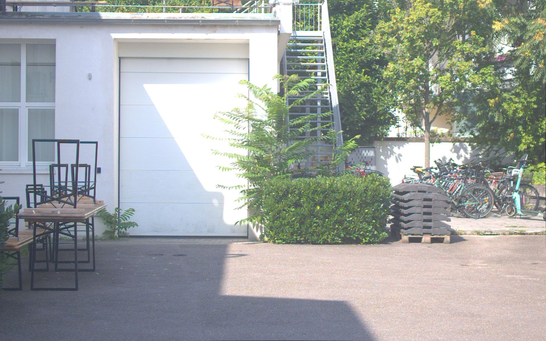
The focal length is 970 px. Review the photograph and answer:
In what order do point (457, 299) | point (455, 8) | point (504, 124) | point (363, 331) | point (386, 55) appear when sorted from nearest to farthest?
1. point (363, 331)
2. point (457, 299)
3. point (455, 8)
4. point (504, 124)
5. point (386, 55)

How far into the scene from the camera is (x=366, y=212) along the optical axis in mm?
15738

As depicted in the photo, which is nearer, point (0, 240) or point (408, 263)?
point (0, 240)

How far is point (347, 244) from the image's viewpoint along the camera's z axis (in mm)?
15907

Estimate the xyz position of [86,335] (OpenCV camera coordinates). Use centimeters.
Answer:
(-147, 133, 775)

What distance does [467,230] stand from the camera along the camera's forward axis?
1783 cm

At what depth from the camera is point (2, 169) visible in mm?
17927

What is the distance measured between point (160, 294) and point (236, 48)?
29.6 feet

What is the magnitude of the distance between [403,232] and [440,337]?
933 cm

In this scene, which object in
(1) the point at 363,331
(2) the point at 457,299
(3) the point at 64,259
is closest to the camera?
(1) the point at 363,331

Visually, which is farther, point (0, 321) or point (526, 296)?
point (526, 296)

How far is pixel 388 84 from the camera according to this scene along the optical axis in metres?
28.9

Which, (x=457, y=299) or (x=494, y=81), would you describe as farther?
(x=494, y=81)

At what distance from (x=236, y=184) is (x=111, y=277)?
7.28 m

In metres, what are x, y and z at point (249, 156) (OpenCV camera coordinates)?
(-0.41, -0.20, 18.26)

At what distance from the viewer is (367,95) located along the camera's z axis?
28487 millimetres

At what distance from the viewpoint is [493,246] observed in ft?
52.5

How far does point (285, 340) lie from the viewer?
25.2 feet

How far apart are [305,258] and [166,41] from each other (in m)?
5.98

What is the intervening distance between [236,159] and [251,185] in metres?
0.58

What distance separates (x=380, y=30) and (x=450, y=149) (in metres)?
4.11

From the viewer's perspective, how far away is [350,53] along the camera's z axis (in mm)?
29063

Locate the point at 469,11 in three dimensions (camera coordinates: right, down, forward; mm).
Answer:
(4959, -3866, 24401)
